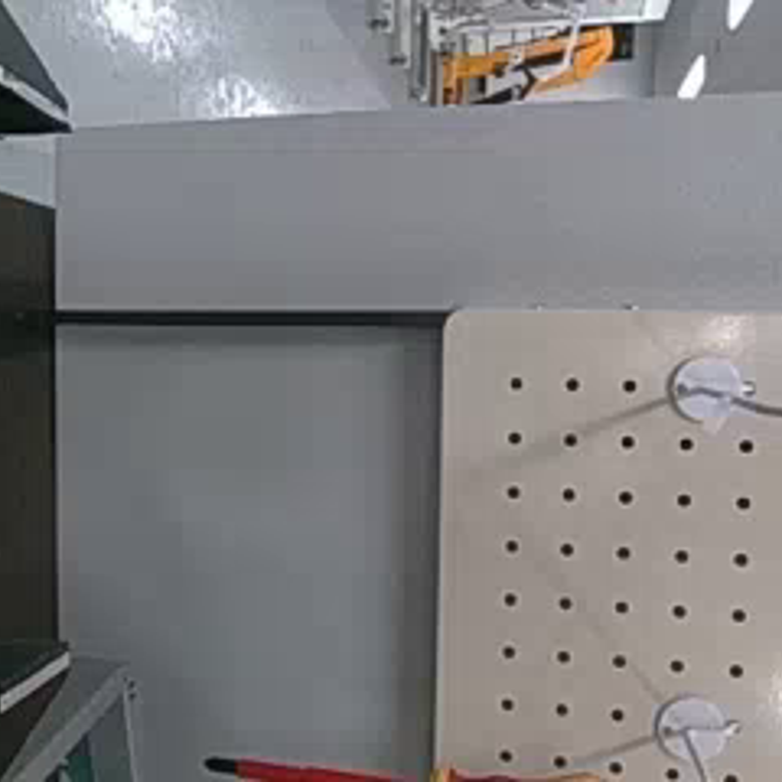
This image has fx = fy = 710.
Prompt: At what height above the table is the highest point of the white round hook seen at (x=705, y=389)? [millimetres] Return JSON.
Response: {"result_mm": 29}

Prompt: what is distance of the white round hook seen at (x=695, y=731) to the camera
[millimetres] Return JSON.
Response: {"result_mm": 361}

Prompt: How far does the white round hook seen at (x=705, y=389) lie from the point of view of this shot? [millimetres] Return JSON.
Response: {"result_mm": 354}

